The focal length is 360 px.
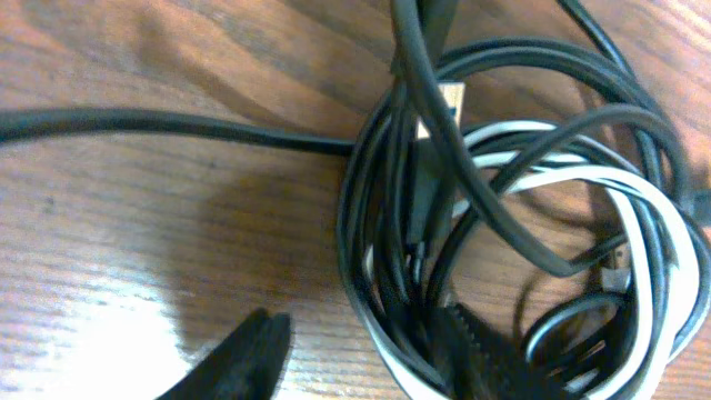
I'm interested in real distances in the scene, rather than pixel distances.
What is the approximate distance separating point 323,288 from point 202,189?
0.145 ft

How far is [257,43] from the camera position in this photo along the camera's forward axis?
3.77 inches

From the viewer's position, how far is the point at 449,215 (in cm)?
9.2

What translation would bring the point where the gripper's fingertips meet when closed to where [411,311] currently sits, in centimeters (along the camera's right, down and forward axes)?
(1.5, -0.4, 0.1)

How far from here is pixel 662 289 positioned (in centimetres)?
11.0

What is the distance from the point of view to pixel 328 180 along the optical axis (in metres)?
0.105

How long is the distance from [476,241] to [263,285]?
0.228 feet

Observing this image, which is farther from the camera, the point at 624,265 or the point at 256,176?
the point at 624,265

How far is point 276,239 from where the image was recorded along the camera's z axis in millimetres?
102

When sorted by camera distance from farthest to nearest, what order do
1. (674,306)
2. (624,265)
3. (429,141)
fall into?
(624,265)
(674,306)
(429,141)

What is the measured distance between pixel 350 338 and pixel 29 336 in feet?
0.270

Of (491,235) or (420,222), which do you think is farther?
(491,235)

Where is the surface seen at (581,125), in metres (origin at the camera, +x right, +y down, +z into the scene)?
(0.060, -0.020, 0.097)

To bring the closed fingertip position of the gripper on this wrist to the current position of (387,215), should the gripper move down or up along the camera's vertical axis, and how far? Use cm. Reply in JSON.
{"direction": "up", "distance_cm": 3.0}

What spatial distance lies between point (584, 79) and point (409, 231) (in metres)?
0.081

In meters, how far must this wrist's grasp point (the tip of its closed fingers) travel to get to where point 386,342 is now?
0.009

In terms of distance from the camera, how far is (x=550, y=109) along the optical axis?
12.4 centimetres

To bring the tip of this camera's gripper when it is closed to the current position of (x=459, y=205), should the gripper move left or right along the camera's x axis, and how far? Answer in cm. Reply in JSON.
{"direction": "right", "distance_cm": 2.9}

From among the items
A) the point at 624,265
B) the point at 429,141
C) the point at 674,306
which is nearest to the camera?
the point at 429,141

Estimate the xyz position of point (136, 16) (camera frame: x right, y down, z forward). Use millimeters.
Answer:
(-55, -45, 87)

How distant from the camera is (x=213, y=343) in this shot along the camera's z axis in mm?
100

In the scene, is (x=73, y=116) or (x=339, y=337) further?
(x=339, y=337)

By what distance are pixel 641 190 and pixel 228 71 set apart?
0.121m

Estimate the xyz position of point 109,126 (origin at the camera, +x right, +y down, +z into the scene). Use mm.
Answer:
(-61, -18, 88)

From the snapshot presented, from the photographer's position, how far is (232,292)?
3.95 inches

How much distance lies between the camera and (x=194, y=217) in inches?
3.77

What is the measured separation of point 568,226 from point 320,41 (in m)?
0.107
